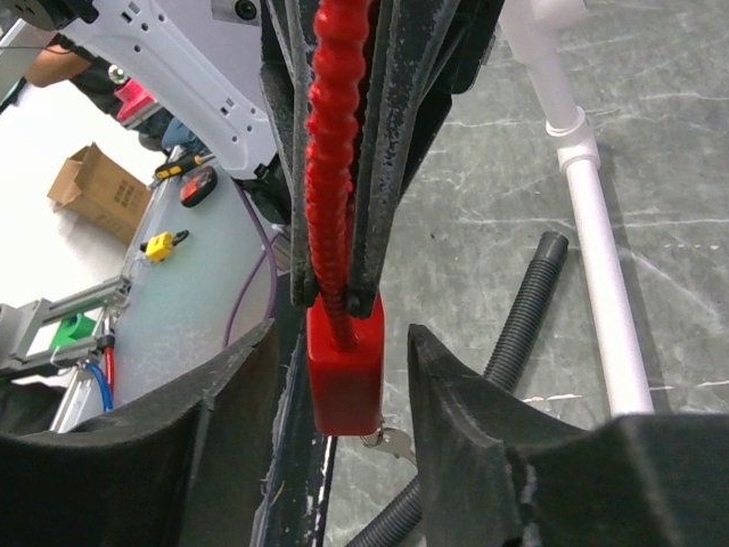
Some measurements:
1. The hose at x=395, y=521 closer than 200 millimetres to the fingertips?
Nope.
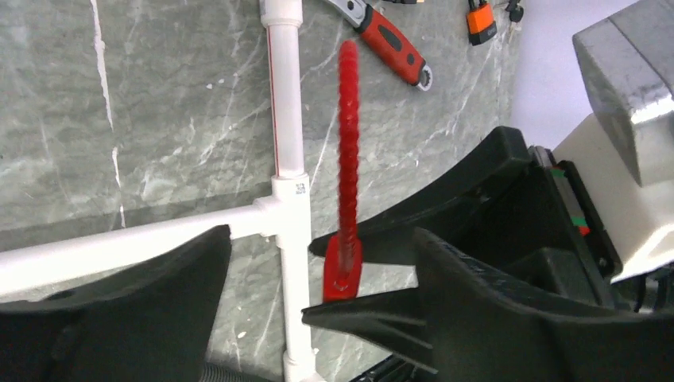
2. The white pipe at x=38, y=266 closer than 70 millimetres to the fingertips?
Nope.
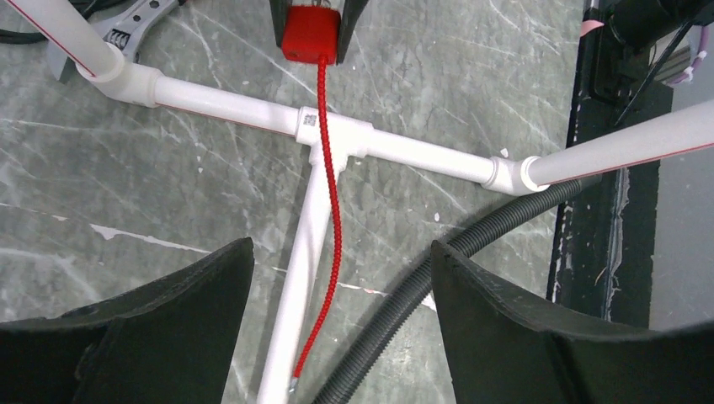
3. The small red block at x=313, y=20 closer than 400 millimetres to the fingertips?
Yep.
